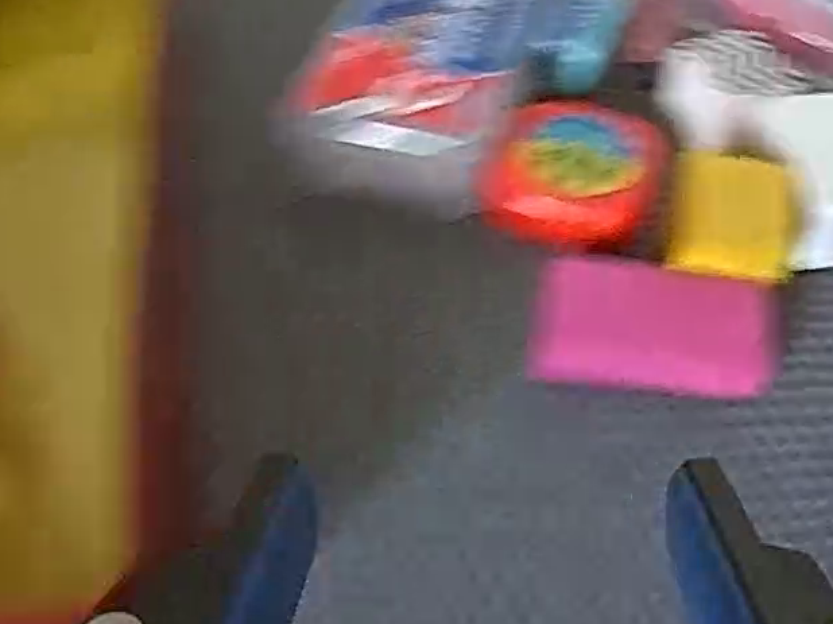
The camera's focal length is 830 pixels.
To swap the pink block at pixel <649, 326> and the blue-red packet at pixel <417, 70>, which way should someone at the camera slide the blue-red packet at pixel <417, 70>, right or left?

Right.

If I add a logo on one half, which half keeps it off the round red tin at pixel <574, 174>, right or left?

Left.

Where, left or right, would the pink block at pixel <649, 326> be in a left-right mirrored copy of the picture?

Left.

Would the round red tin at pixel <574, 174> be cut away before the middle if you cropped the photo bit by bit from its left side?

No.

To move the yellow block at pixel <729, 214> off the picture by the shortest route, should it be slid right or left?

Right.

